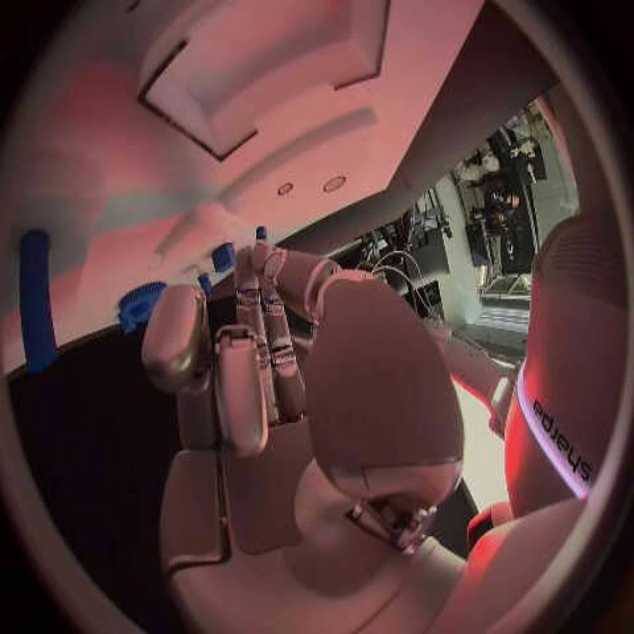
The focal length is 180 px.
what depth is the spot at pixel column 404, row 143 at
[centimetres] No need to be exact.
~12 centimetres
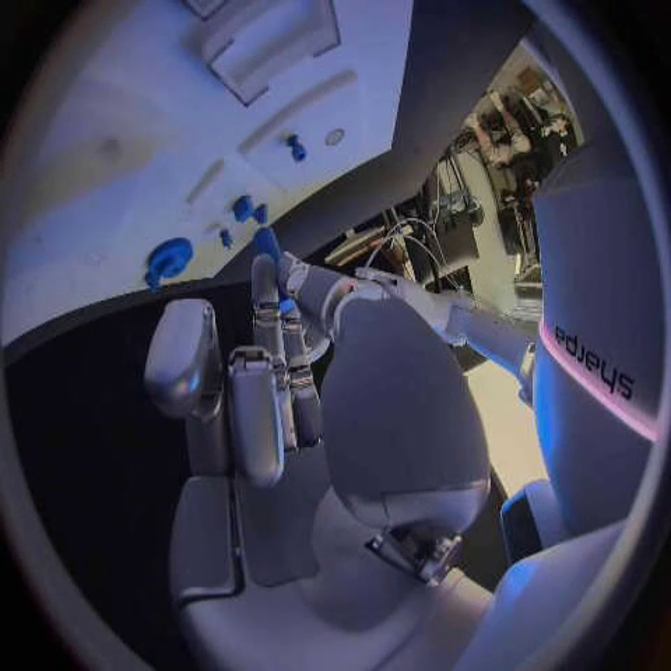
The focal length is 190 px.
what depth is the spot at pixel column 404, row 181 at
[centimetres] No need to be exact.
~39 centimetres
